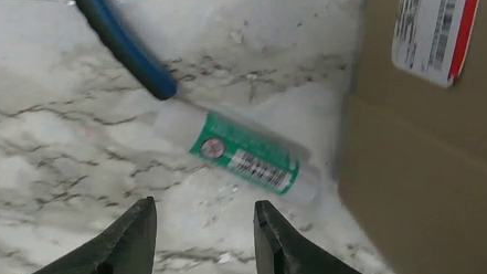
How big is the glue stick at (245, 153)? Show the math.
Real size ~ 8.4 cm
Edge pixels: (159, 111), (319, 189)
Size in the image = sqrt((319 - 159)**2 + (189 - 111)**2) = 178 px
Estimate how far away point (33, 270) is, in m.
0.208
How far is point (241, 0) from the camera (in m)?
0.180
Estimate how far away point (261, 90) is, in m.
0.194
